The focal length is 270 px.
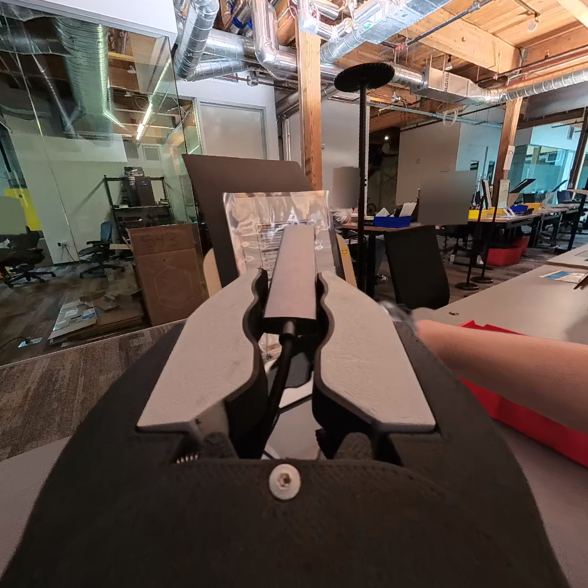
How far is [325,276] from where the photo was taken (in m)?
0.120

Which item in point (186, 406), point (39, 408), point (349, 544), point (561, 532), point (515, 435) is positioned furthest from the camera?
point (39, 408)

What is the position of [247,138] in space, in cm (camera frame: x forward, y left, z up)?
(396.2, 69.7, 226.9)

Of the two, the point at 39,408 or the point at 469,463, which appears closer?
the point at 469,463

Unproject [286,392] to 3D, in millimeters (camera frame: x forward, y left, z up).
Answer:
(617, 20, -220)

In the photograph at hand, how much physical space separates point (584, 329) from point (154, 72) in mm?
3773

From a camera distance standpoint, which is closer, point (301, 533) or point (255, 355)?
point (301, 533)

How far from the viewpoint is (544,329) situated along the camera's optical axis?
91.8cm

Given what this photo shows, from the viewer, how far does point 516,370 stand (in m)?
0.289

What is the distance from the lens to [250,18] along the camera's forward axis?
2.897 meters

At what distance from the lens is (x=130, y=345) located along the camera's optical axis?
2.365 m

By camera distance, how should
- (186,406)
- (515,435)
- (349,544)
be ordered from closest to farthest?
1. (349,544)
2. (186,406)
3. (515,435)

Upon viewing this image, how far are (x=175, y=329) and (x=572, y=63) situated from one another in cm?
706.0

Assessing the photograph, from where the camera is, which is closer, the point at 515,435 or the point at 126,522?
the point at 126,522

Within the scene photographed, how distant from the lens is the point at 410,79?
3.977 m

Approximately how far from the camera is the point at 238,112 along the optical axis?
3.803 meters

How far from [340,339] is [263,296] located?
48 mm

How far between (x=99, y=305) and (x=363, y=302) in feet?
11.310

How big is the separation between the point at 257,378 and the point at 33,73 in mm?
6061

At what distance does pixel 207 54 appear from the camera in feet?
9.665

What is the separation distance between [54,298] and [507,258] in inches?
259.48

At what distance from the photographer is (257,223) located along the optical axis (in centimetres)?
53.1

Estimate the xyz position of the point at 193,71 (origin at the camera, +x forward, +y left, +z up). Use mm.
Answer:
(2792, 1046, 2305)
